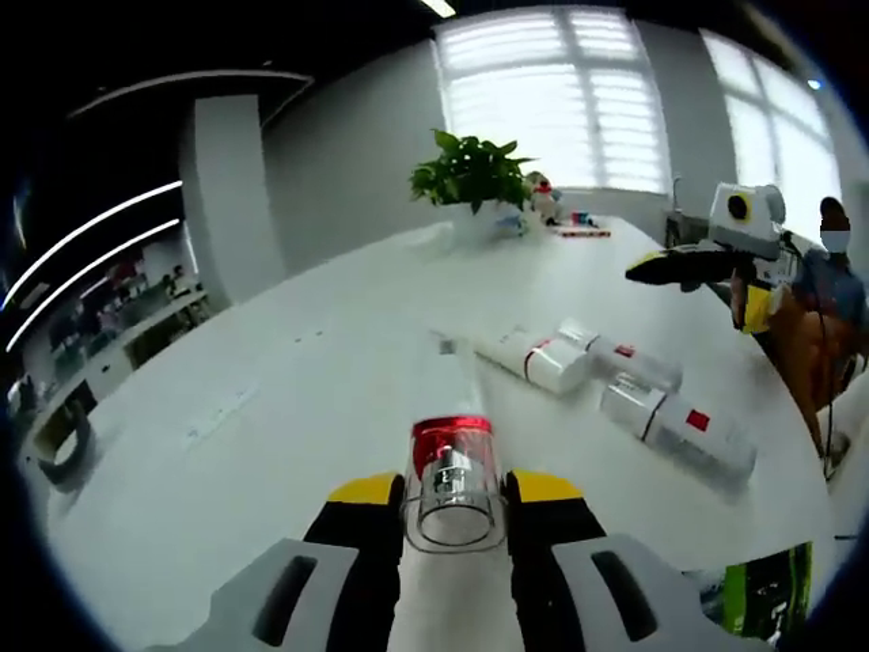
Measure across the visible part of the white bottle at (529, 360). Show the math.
Real span ≈ 3.6 cm
Opposite edges: (520, 377), (542, 336)
Apparent span = √((542 - 520)² + (377 - 336)²) = 47 px
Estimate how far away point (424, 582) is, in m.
0.097
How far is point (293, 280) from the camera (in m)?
0.747
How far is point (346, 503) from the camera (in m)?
0.078
